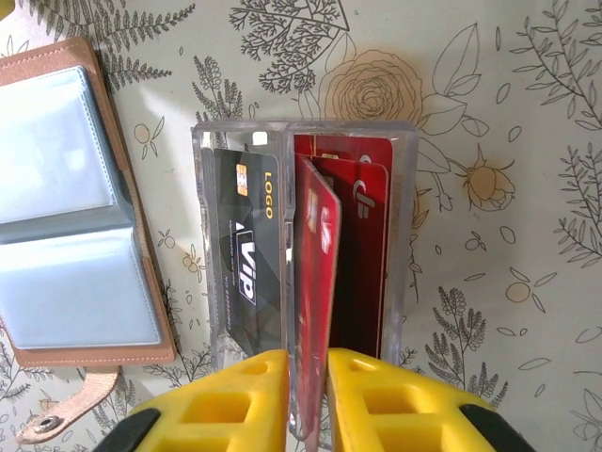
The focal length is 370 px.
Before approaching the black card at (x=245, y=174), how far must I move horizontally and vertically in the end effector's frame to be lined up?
2.1 centimetres left, 3.3 centimetres up
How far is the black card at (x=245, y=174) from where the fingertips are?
6.8 centimetres
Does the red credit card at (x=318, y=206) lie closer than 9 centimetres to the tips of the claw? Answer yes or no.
Yes
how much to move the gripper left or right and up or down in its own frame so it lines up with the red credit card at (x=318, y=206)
0.3 centimetres right, 3.7 centimetres up
